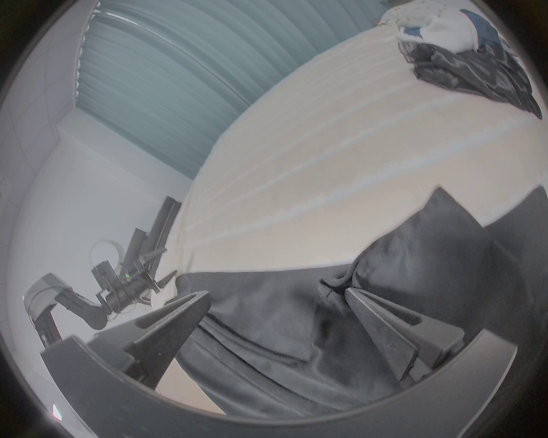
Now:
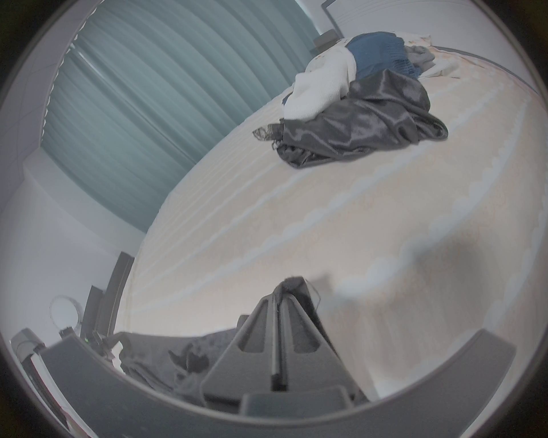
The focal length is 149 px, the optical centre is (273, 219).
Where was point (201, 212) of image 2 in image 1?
[305, 126]
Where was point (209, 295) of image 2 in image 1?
[380, 199]
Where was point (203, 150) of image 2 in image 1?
[261, 93]
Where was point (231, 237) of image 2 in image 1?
[392, 136]
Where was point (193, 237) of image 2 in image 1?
[303, 148]
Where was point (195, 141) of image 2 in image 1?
[252, 84]
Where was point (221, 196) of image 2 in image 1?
[338, 108]
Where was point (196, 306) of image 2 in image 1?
[351, 217]
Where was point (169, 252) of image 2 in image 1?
[251, 174]
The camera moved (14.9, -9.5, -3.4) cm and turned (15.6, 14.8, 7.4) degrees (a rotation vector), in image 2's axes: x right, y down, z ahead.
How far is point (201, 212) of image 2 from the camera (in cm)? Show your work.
Same point in image 1: (305, 126)
Lens distortion: too large to triangulate
Estimated depth ≈ 35.0 cm
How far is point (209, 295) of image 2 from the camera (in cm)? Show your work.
Same point in image 1: (380, 199)
Lens distortion: too large to triangulate
Estimated depth ≈ 17.5 cm
